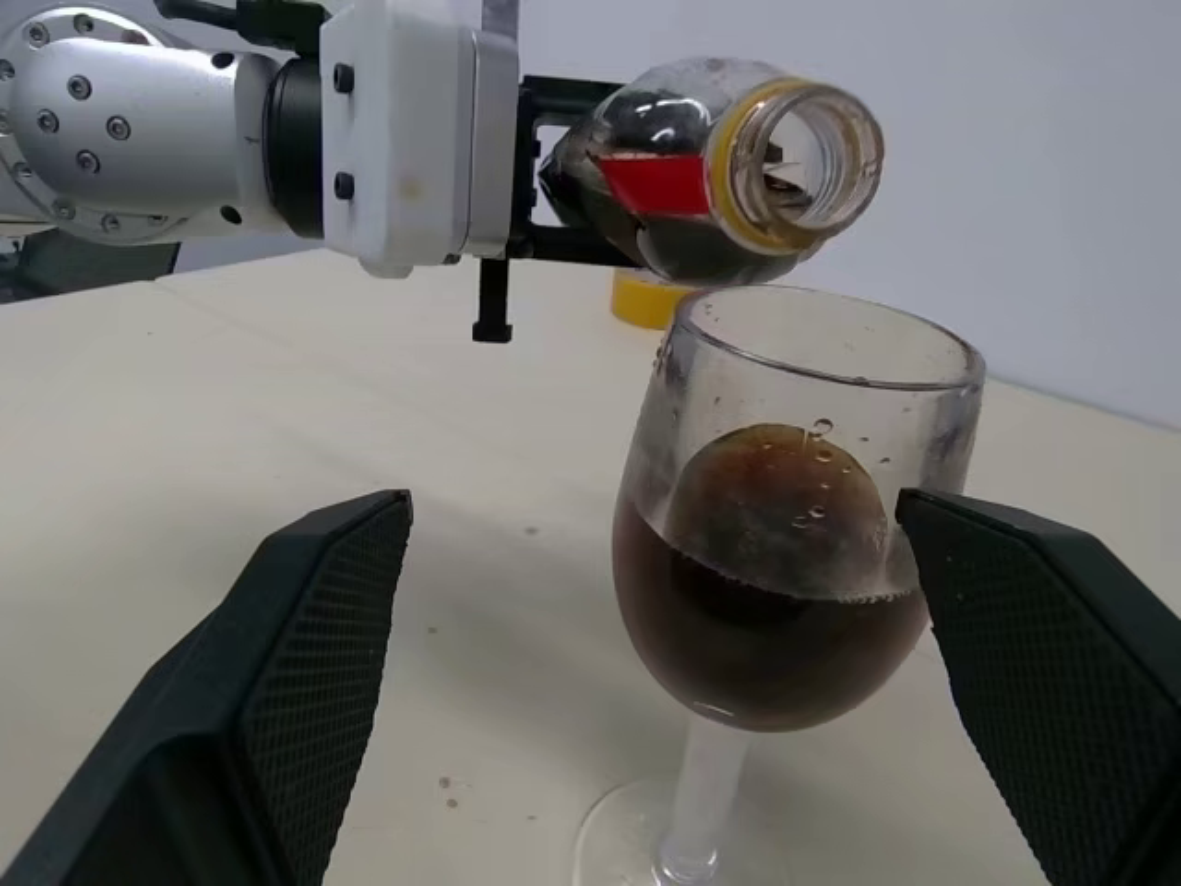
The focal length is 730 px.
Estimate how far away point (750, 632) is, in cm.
14.6
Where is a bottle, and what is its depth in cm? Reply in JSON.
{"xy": [720, 167], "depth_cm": 14.9}
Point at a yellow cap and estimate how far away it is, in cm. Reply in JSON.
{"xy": [633, 309], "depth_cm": 62.7}
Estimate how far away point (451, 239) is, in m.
0.17
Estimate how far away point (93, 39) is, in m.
0.18
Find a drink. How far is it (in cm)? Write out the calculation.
Position in the image: (781, 646)
Endpoints: (703, 450), (822, 721)
Apparent size = √((822 − 703)² + (721 − 450)²) = 296 px
Physical size ≈ 6.4 cm
Depth = focal length × physical size / apparent size = 730 × 6.4 / 296 = 15.8 cm
